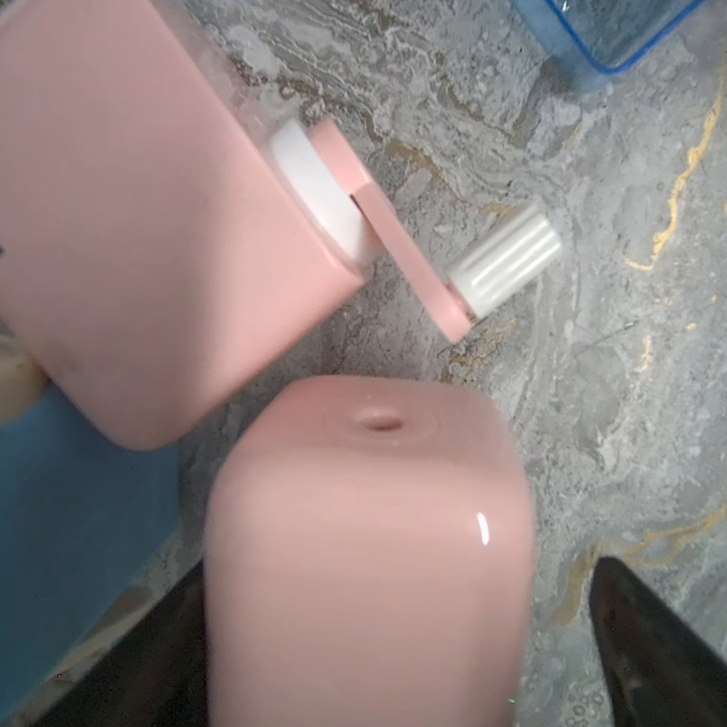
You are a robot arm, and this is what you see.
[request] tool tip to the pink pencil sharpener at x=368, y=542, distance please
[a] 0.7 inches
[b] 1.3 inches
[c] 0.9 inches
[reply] [b]
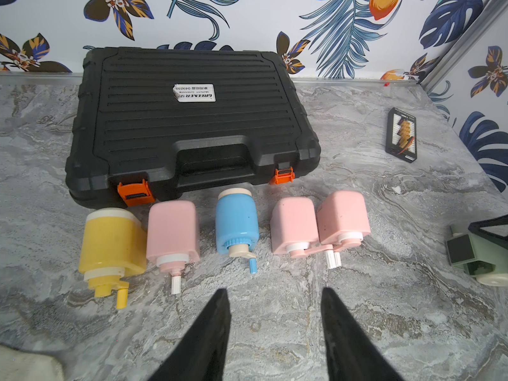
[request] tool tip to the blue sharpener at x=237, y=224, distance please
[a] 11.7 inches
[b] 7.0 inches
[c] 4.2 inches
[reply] [b]
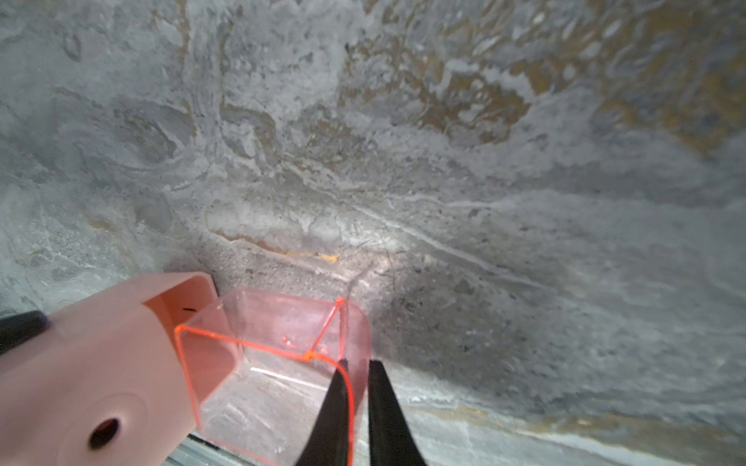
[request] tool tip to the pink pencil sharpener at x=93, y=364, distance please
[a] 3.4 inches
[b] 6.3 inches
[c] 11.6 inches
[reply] [a]
